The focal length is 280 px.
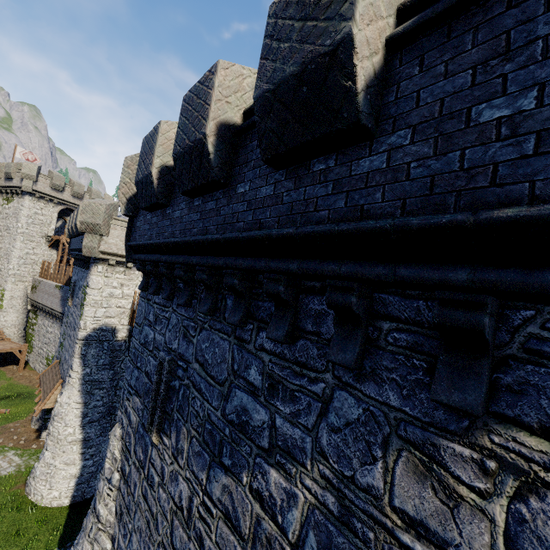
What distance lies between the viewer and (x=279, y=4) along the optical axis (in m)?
3.05

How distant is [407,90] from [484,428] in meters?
2.70

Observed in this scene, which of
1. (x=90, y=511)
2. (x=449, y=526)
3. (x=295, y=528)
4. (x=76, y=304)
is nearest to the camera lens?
(x=449, y=526)

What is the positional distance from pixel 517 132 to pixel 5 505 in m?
24.5

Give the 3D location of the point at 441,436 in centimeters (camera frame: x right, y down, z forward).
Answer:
(131, 127, 217)

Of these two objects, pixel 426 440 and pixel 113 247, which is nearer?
pixel 426 440

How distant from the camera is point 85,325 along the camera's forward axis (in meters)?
16.3

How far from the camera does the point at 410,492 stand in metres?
2.27

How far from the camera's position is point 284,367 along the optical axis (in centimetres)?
354

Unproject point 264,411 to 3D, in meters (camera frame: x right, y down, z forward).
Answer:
(-0.14, 1.82, 3.68)

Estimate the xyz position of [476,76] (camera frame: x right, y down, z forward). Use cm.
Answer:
(141, -139, 193)

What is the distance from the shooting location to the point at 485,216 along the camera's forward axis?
172cm

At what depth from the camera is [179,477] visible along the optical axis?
5.07m

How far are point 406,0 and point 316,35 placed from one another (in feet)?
2.84

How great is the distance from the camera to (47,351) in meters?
30.0

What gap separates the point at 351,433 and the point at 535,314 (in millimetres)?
1866

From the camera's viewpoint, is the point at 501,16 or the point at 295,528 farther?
the point at 295,528

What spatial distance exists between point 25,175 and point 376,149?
42879mm

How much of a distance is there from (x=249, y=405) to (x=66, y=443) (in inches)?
715

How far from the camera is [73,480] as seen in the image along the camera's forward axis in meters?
15.7

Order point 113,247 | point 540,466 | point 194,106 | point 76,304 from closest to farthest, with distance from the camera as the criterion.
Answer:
point 540,466 → point 194,106 → point 113,247 → point 76,304

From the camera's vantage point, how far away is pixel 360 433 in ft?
8.72
